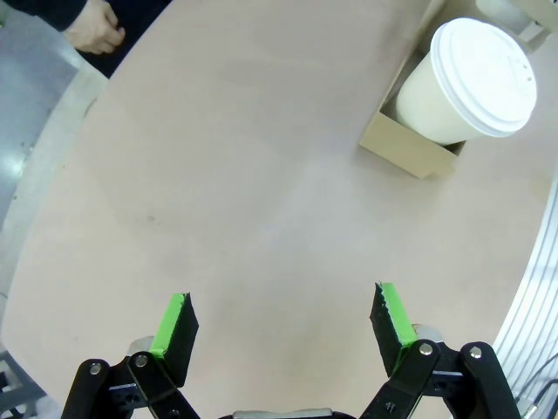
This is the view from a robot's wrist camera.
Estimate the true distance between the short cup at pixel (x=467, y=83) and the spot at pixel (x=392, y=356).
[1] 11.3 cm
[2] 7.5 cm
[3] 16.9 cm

[3]

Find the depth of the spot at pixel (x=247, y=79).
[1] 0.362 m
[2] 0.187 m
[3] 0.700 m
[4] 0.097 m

[1]

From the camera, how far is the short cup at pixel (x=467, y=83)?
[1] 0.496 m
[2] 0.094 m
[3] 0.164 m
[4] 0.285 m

[3]

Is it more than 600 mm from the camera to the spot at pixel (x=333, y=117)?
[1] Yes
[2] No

[2]

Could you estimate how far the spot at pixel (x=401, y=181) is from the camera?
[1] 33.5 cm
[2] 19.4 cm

[1]

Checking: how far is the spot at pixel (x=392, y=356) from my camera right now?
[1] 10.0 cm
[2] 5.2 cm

[1]

